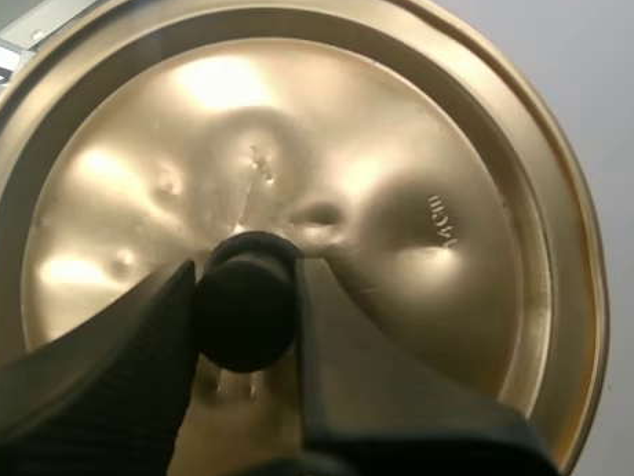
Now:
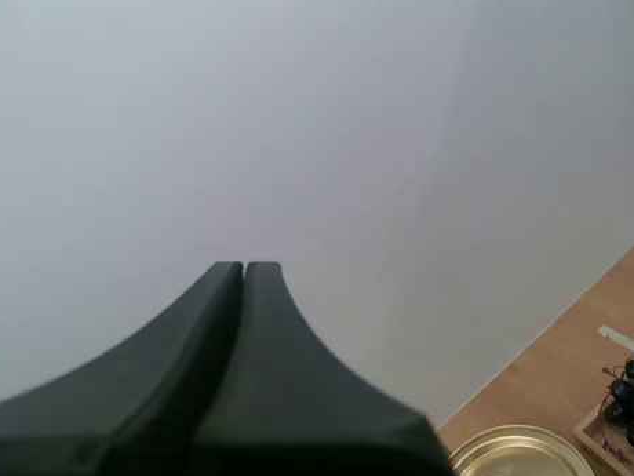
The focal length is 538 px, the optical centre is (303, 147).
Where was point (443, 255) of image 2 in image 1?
out of view
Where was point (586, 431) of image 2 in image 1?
out of view
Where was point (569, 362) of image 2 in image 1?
out of view
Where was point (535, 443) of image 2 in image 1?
out of view
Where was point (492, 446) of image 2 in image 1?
out of view
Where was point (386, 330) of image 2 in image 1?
out of view
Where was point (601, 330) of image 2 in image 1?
out of view
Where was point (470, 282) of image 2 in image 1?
out of view
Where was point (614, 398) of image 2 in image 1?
out of view
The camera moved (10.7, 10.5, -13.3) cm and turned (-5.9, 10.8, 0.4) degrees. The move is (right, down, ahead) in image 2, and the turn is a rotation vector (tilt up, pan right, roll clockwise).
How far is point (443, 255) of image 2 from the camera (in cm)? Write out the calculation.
In image 1: out of view, so can't triangulate
Depth ≈ 66.6 cm
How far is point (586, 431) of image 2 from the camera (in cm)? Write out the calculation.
In image 1: out of view, so can't triangulate
Depth ≈ 55.4 cm
